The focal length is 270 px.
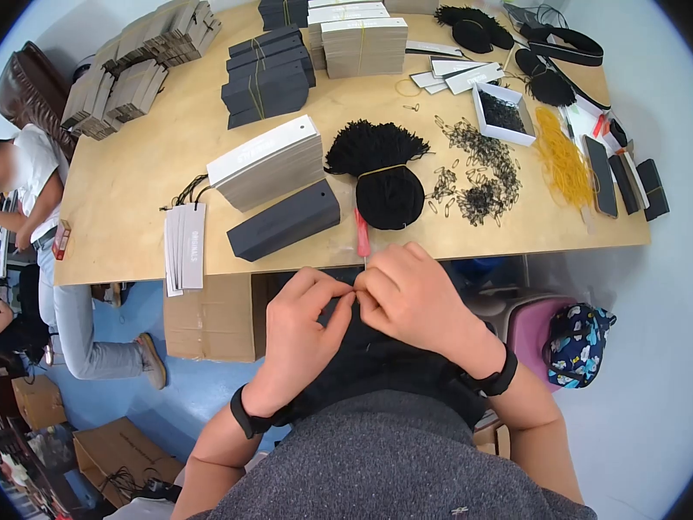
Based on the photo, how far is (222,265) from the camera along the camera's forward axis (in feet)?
1.118

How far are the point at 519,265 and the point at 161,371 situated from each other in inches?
68.40

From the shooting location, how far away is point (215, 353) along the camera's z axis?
0.726m

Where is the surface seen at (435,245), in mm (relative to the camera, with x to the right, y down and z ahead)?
(113, -18, 327)

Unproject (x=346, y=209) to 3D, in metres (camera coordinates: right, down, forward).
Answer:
(0.001, -0.065, 0.340)

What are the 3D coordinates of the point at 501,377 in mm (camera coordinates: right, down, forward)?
(170, 127, 234)

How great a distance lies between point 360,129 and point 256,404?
35.2 cm

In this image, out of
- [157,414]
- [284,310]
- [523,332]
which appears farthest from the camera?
[157,414]

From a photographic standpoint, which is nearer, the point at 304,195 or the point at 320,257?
the point at 304,195

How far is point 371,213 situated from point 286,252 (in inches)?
4.61

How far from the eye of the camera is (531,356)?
0.541m

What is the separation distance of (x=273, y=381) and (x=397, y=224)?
0.696 feet

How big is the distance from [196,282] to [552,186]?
1.865ft

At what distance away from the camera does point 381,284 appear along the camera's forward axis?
0.240 meters

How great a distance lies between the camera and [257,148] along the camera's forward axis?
0.255 metres

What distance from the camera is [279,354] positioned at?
230mm

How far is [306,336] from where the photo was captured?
0.753 ft

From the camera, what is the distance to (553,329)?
0.523 metres

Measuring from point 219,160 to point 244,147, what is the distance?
1.28 inches

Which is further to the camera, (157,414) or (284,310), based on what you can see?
(157,414)

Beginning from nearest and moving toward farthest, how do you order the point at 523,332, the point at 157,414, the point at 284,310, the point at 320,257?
the point at 284,310
the point at 320,257
the point at 523,332
the point at 157,414

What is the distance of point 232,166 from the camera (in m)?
0.253

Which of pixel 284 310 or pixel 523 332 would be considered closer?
pixel 284 310
